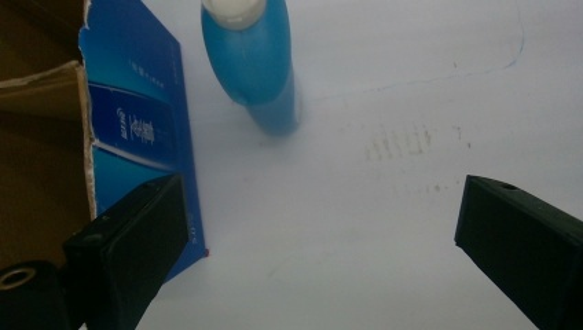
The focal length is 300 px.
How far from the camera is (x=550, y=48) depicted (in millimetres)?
328

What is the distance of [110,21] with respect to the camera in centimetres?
20.4

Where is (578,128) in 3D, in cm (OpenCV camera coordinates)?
(31.4, -3.9, 32.2)

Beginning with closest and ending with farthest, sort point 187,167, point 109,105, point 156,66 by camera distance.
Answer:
point 109,105
point 156,66
point 187,167

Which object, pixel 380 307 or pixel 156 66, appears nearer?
pixel 156 66

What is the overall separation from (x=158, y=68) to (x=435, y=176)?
30.6cm

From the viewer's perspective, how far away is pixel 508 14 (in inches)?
13.07

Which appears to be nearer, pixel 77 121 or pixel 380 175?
pixel 77 121

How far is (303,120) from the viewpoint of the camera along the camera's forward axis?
34.0 centimetres

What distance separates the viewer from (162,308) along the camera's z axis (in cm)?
33.6

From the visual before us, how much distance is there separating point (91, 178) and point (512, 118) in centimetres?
39.5

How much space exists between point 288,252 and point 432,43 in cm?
28.7

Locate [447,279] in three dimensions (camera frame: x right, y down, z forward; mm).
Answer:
(172, 126, 322)

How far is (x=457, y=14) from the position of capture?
335mm

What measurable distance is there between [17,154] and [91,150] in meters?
0.098

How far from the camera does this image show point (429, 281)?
1.061ft

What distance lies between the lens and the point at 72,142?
0.262m

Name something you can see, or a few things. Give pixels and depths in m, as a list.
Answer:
- blue bottle [257,65]: 0.179 m
- white paper [385,103]: 0.336 m
